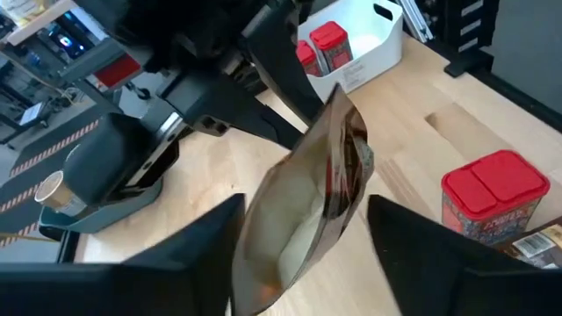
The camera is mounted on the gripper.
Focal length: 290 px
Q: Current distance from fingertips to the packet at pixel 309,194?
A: 0.028 meters
